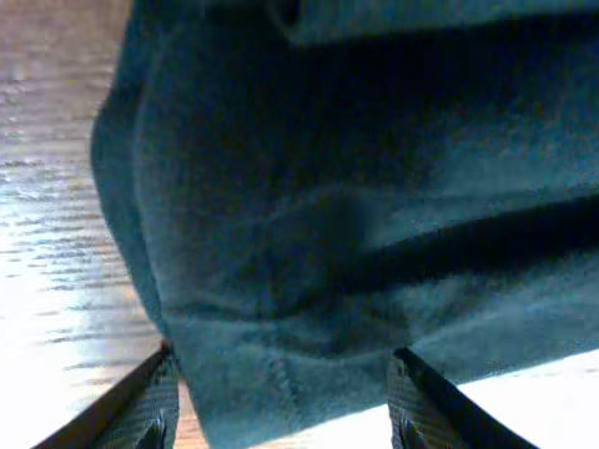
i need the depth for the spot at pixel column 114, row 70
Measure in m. 0.066 m
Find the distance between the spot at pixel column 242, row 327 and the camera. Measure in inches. 3.3 in
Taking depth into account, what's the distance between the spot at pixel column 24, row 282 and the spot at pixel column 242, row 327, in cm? 4.6 cm
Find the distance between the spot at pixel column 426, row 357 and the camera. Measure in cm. 9.4 cm
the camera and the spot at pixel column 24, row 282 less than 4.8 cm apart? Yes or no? no
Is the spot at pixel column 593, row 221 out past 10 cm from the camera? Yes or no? no
